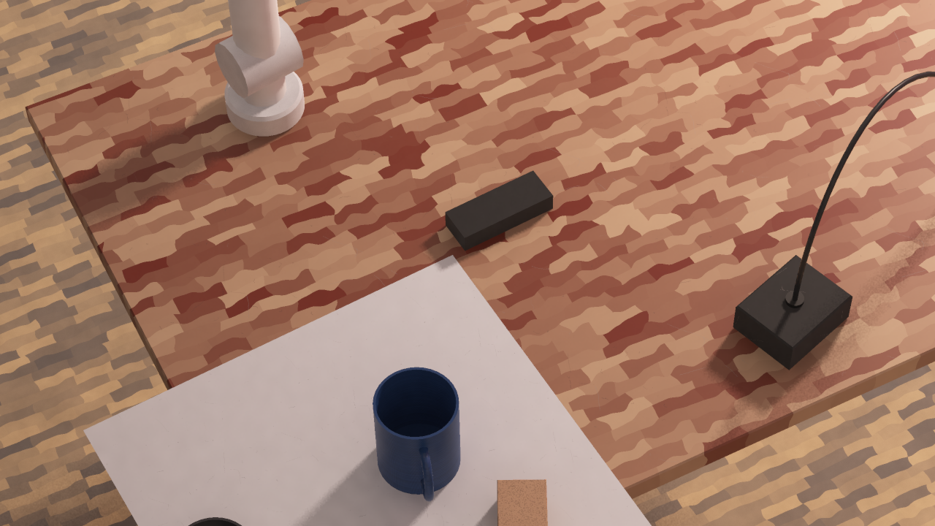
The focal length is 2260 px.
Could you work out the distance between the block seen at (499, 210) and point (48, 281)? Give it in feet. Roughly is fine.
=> Close to 4 ft.
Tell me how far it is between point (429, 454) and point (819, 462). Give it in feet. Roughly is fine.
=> 4 ft or so.
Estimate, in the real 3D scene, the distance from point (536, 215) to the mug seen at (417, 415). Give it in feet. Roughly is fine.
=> Just about 1 ft.
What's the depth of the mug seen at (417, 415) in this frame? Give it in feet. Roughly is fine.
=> About 8 ft.
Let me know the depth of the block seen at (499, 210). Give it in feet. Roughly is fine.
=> Roughly 9 ft.
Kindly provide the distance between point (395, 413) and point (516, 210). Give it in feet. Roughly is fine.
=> roughly 1 ft
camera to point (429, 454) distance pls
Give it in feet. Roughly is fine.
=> Around 8 ft.
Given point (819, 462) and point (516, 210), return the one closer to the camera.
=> Point (516, 210) is closest.
